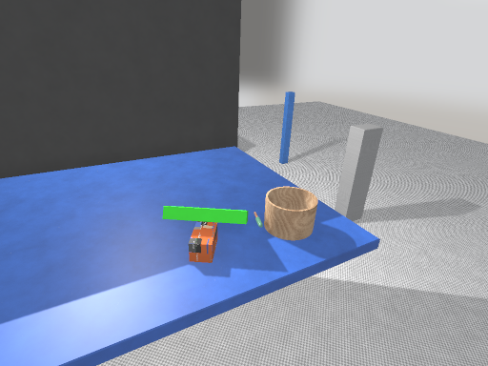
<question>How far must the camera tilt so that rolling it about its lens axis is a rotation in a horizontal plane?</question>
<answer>65 deg</answer>
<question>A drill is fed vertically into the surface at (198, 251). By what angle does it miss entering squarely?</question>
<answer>90 deg</answer>
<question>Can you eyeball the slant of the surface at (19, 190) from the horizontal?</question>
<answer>0 deg</answer>
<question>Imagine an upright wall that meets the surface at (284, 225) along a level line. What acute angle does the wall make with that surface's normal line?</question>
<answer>89 deg</answer>
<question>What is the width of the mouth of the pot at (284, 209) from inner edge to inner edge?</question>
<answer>112 millimetres</answer>
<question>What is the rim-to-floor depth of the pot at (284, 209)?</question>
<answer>76 millimetres</answer>
